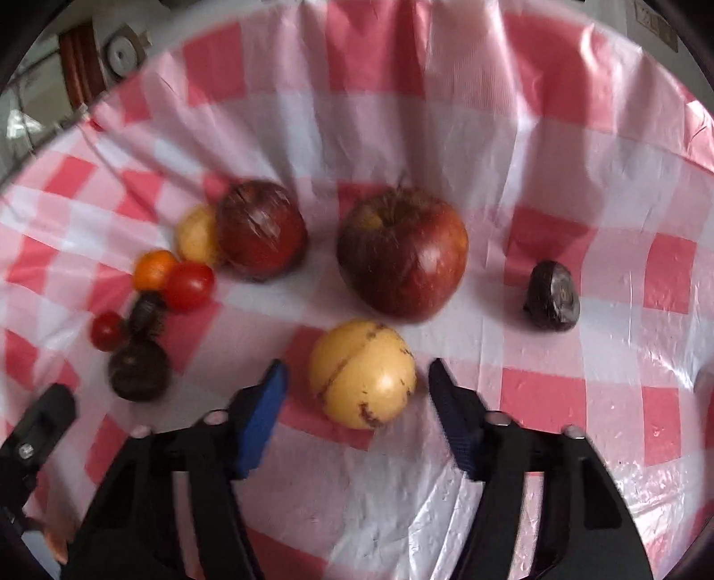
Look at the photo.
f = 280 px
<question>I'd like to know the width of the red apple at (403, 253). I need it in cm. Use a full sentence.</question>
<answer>A gripper closing on the red apple at (403, 253) needs an opening of about 6.2 cm.</answer>
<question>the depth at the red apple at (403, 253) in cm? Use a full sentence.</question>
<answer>The range from the camera to the red apple at (403, 253) is 10.8 cm.</answer>
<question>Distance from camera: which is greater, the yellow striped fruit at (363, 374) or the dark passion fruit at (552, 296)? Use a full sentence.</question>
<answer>Of the yellow striped fruit at (363, 374) and the dark passion fruit at (552, 296), the camera is farther from the dark passion fruit.</answer>
